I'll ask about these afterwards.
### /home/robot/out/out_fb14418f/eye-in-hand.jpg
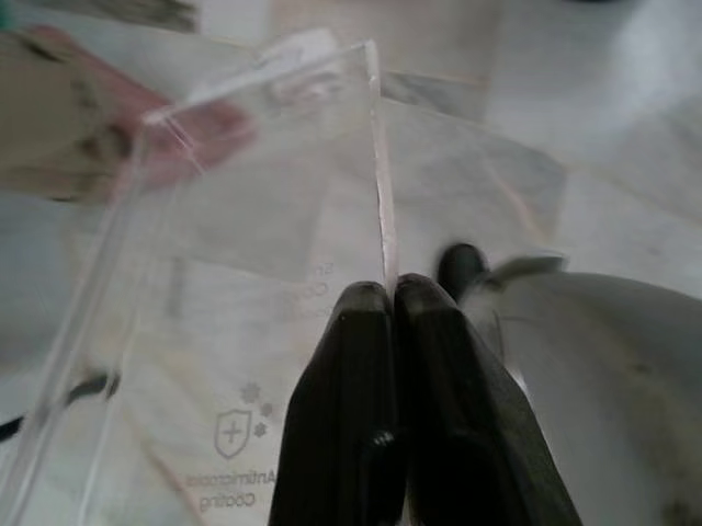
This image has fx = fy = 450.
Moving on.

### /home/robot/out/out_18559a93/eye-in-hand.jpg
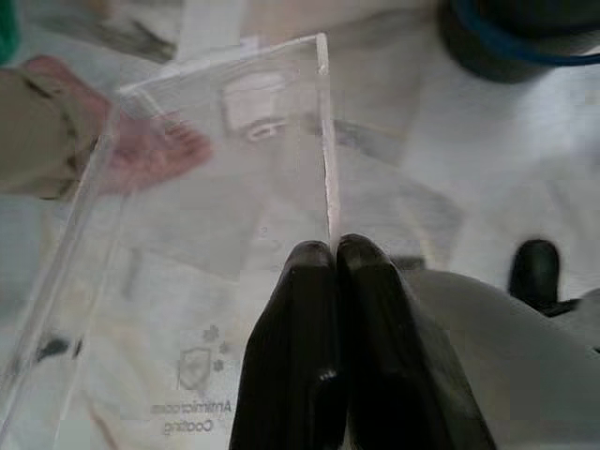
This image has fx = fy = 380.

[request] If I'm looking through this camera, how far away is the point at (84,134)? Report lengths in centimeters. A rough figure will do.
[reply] I'd say 47 centimeters.
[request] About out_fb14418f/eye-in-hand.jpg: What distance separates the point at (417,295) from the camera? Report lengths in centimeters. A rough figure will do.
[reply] Roughly 8 centimeters from the viewpoint.
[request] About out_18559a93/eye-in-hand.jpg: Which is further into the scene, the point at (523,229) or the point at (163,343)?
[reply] I think the point at (523,229).
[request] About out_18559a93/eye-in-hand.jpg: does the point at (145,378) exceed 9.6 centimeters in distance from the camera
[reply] yep
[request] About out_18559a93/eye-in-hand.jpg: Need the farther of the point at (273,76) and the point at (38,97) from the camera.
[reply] The point at (38,97) is further away.
